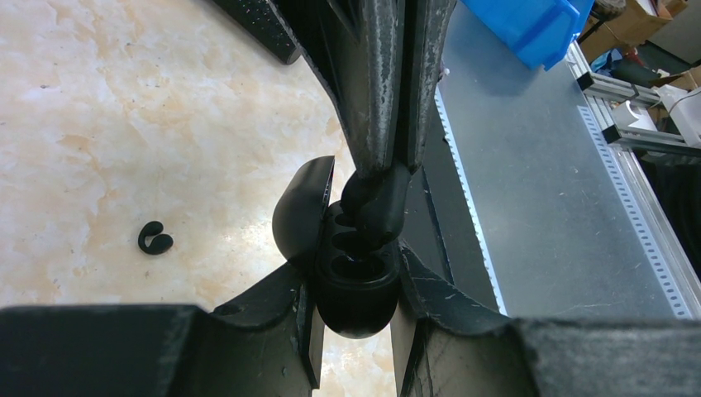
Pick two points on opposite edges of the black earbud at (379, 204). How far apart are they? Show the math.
True span ≈ 1.8 cm
Edge pixels: (341, 198), (404, 208)
Apparent span = sqrt((404 - 341)^2 + (208 - 198)^2) = 64 px
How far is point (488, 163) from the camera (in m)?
0.50
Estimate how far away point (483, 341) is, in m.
0.04
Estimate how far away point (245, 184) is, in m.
0.34
